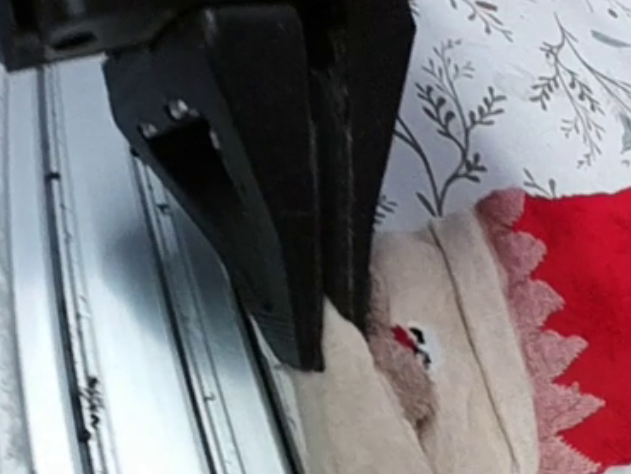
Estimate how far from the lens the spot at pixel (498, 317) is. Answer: That's 13.8 cm.
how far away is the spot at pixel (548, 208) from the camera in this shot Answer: The camera is 16.3 cm from the spot at pixel (548, 208).
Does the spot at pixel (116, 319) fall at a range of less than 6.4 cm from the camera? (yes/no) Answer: no
